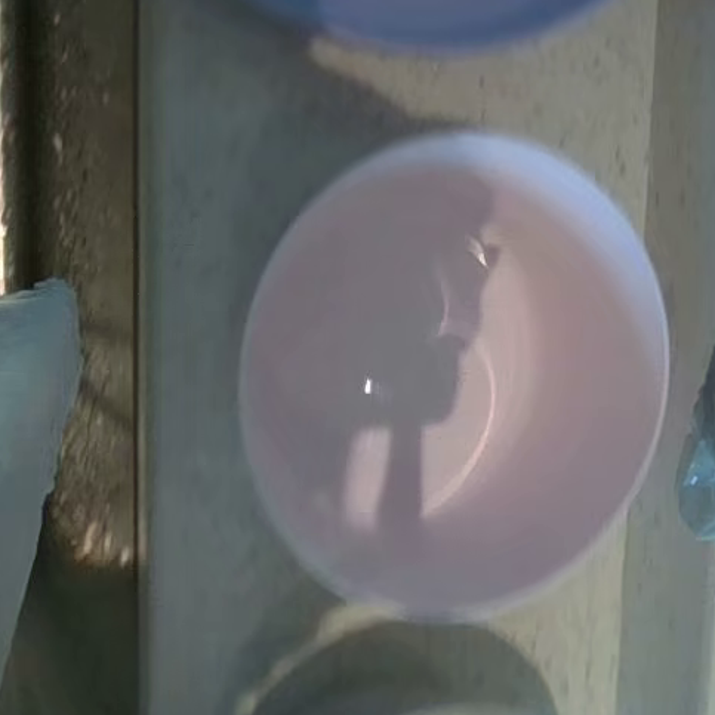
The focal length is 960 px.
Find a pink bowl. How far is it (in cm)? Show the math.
Pixel: (455, 373)
Edges: (398, 607), (507, 137)
Size in pixels = sqrt((507 - 398)^2 + (607 - 137)^2) = 482 px
Real size: about 13.6 cm
Distance from the camera = focal length * real size / size in pixels = 960 * 13.6 / 482 = 27.1 cm
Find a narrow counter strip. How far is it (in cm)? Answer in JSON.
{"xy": [202, 218], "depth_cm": 26.5}
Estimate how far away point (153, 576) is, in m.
0.273
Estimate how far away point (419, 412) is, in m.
0.294
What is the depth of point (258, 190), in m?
0.269
